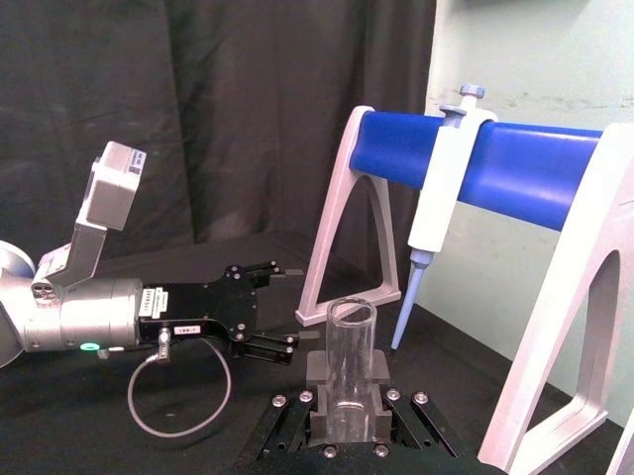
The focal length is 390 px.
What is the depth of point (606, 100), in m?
0.571
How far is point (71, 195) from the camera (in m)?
0.638
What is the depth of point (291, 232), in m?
0.852
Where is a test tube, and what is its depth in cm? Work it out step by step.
Position in the image: (353, 375)
Endpoints: (327, 369), (370, 369)
Span in pixels = 370 − 327 = 43 px
Actual span ≈ 1.6 cm
Distance from the camera = focal length × actual span ÷ span in pixels = 390 × 1.6 ÷ 43 = 14.5 cm
